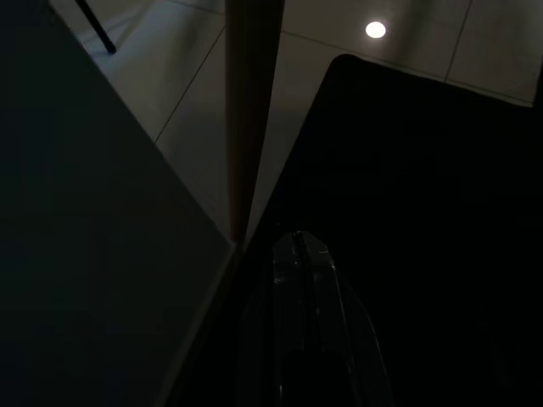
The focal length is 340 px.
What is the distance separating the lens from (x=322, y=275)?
0.264 ft

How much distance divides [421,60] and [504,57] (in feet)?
0.668

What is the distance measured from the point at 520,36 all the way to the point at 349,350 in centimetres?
110.0

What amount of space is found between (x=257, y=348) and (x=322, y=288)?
0.064 feet

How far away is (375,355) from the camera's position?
6.7 cm

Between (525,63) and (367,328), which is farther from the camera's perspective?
(525,63)

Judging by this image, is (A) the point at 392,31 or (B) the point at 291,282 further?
(A) the point at 392,31

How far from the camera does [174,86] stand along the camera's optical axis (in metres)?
0.904

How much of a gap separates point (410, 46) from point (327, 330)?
96.8 centimetres

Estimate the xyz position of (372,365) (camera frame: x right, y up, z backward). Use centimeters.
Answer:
(1.9, -3.1, -6.4)

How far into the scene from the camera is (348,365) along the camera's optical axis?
0.063 meters

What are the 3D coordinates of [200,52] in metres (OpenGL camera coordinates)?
(-0.201, 0.425, -0.945)

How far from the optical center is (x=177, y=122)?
857 mm

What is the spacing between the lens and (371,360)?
0.066 metres

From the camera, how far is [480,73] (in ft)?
2.695

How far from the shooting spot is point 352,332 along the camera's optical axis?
0.070 m

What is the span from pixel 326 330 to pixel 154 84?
969 millimetres

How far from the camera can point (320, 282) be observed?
0.078m

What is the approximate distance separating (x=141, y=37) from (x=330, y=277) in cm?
111.0

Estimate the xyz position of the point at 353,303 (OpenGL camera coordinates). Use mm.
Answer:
(19, -23, -77)

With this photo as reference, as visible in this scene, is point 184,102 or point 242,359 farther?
point 184,102
